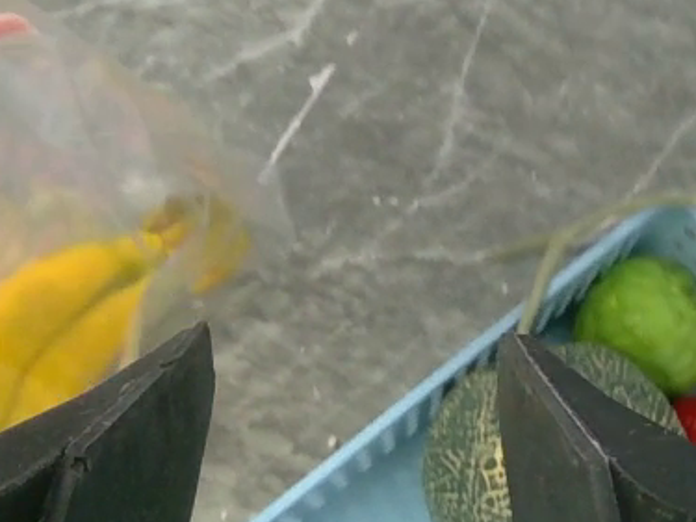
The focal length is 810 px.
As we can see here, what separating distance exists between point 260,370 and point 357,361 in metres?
0.054

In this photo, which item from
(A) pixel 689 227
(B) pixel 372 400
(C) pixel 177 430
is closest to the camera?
(C) pixel 177 430

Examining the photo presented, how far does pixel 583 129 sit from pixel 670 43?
0.089 m

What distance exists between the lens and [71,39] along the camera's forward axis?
49.4 centimetres

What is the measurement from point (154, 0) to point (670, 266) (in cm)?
37.2

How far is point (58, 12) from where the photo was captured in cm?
54.5

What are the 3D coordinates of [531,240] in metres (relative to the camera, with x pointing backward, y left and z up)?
(-0.475, -0.110, 0.012)

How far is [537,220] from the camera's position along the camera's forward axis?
1.572 ft

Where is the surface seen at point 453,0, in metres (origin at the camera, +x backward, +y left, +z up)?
(-0.534, -0.071, 0.175)

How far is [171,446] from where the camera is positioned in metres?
0.122

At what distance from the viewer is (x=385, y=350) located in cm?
45.8

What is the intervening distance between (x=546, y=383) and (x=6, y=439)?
0.069 meters

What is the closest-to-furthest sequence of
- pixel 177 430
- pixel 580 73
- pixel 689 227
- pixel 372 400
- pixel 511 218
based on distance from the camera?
pixel 177 430, pixel 689 227, pixel 372 400, pixel 511 218, pixel 580 73

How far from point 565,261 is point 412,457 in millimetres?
145

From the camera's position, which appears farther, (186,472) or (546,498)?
(186,472)

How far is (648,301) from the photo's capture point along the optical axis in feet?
1.271

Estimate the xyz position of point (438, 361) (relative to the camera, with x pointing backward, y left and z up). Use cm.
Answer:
(-45.4, -5.2, -5.6)

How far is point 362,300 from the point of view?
18.45 inches

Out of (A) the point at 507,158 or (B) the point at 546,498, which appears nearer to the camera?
(B) the point at 546,498

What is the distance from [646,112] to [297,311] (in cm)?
25.2

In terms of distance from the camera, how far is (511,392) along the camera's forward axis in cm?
13.0

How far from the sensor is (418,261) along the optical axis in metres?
0.474

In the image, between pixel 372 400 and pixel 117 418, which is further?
pixel 372 400
